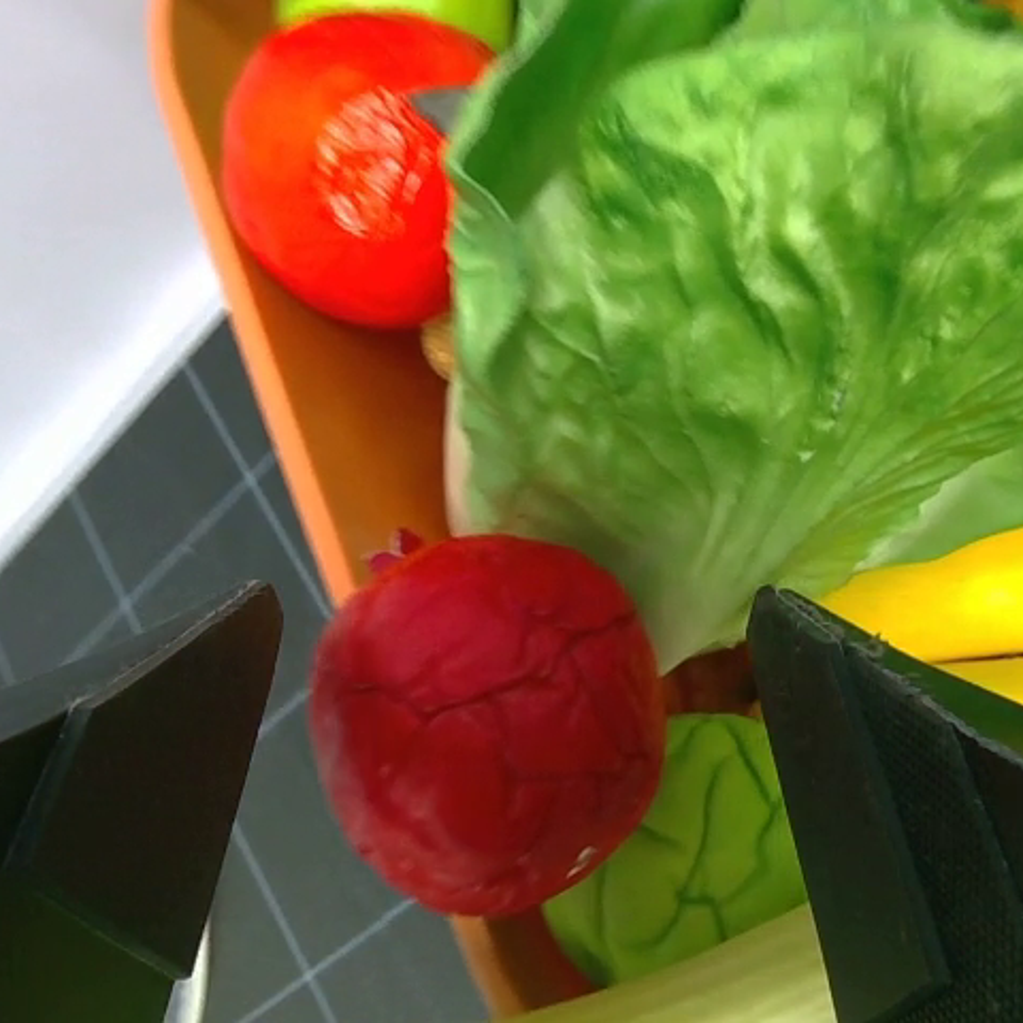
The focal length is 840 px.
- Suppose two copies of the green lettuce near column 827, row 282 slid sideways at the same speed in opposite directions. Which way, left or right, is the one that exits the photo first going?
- Right
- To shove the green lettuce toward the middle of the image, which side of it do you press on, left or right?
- Right
